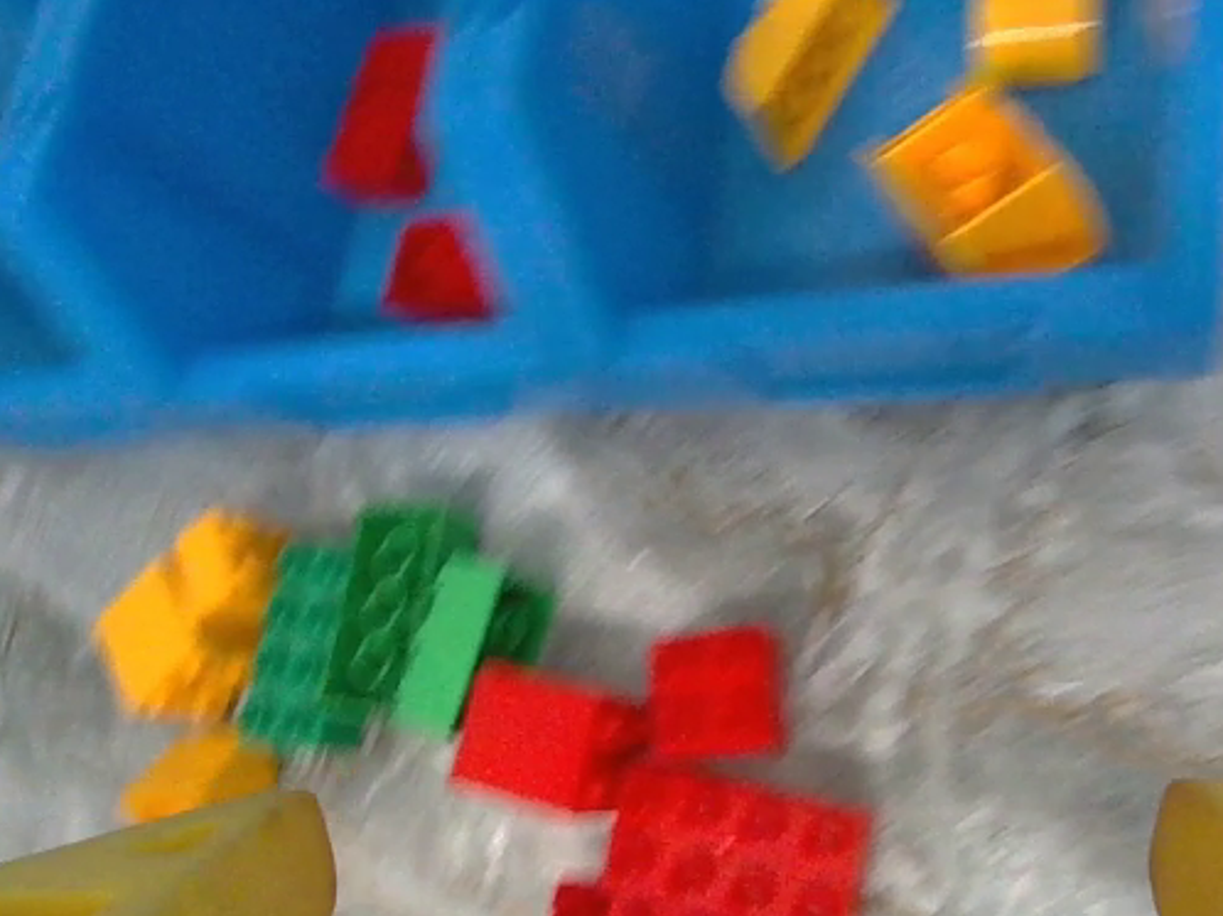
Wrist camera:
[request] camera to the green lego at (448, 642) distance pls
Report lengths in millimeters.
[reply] About 263 mm.
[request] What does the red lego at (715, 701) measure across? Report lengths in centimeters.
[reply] About 3.3 cm.
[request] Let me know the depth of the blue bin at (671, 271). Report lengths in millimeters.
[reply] About 276 mm.
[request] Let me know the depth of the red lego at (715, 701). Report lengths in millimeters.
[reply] About 245 mm.
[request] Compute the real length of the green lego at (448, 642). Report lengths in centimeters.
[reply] About 4.9 cm.
